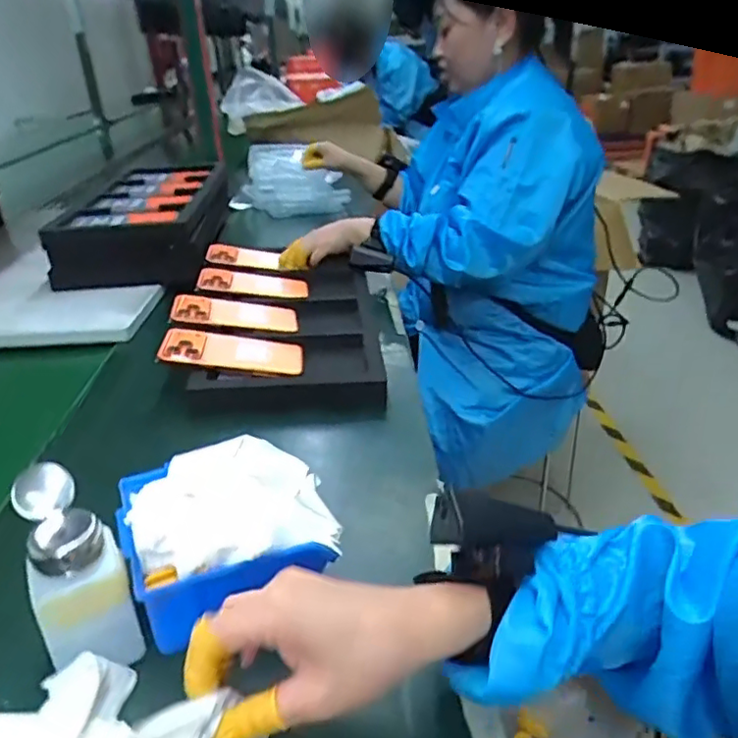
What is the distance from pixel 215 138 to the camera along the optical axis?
4.253ft

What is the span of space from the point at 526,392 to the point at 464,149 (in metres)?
0.410

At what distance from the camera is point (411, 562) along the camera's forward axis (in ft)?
1.952

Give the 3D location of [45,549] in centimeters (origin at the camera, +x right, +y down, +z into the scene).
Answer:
(-18.6, 10.4, 34.8)

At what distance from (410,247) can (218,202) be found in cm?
49.2

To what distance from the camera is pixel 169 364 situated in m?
0.662

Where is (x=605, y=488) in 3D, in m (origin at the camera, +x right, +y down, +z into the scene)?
(0.575, 0.290, 1.474)

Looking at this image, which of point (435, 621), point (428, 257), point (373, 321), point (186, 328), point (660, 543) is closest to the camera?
point (435, 621)

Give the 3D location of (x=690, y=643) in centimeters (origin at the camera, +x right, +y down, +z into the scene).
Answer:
(17.5, 14.9, 32.9)

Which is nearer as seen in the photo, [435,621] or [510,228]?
[435,621]

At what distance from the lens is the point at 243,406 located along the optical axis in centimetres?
63.8

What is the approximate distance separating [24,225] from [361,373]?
909 millimetres

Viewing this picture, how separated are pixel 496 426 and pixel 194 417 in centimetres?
58.2

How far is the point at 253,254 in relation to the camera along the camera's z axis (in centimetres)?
97.7

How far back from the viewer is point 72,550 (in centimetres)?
35.1

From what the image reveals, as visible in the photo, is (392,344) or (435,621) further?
(392,344)

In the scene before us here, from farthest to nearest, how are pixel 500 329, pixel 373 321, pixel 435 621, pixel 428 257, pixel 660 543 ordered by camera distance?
pixel 500 329 → pixel 428 257 → pixel 373 321 → pixel 660 543 → pixel 435 621

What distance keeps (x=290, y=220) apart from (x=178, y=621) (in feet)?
3.233

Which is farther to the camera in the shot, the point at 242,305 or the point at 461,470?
the point at 461,470

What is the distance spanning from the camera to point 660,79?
7.516ft

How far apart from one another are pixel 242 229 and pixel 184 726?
1099 mm

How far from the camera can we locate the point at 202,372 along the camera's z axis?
66.6cm

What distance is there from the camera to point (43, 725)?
0.348m
